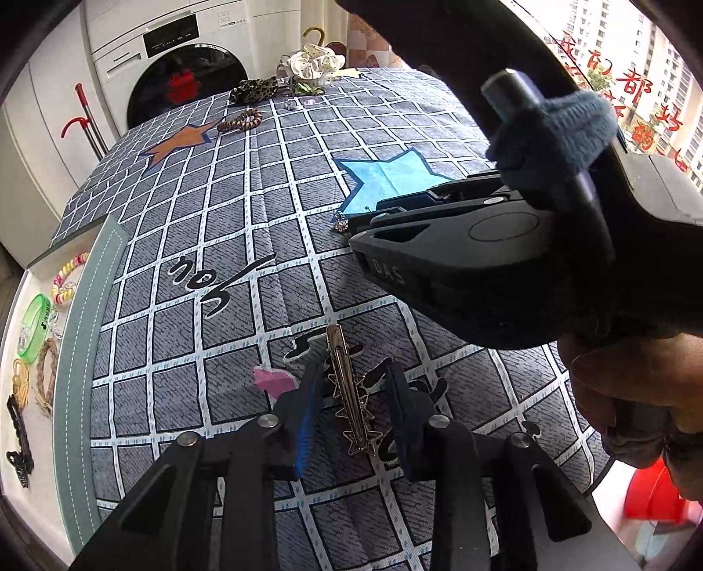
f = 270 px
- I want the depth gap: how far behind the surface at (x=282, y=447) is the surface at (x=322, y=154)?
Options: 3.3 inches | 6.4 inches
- 6.4 inches
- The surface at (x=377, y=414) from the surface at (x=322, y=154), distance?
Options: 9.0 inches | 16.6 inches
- 9.0 inches
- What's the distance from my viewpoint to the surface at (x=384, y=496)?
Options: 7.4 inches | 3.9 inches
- 3.9 inches
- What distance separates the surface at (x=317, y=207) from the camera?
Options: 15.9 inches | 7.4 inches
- 7.4 inches
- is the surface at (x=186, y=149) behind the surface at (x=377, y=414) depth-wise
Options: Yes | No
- Yes
